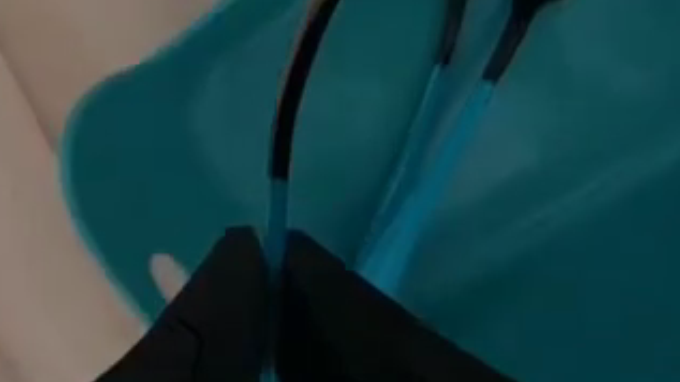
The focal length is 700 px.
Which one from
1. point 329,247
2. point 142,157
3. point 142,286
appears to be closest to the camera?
point 142,286

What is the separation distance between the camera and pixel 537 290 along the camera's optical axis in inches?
9.64

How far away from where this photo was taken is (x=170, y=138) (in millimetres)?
231

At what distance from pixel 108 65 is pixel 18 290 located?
10.7 cm

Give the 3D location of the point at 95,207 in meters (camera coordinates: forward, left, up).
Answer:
(0.180, 0.066, -0.005)

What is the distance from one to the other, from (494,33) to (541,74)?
21 millimetres

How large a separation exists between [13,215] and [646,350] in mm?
221

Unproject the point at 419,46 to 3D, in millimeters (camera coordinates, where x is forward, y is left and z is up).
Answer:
(234, -25, 48)

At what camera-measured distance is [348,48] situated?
23.5cm

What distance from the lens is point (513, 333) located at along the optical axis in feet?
0.78

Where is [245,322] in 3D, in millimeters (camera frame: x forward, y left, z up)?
(74, 10, -14)

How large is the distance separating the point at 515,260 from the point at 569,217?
0.074ft

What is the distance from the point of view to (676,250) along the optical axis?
22.9cm

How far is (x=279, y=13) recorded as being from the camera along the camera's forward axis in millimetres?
228

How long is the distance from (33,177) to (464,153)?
0.16 metres

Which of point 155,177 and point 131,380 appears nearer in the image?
point 131,380

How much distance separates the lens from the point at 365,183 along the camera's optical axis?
251 mm

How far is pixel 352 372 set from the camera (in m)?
0.07

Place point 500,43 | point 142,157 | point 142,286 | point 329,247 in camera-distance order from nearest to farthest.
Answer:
point 142,286
point 142,157
point 500,43
point 329,247

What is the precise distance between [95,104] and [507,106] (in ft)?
0.45

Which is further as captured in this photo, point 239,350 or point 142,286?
point 142,286

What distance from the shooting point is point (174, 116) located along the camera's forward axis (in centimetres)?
23.2
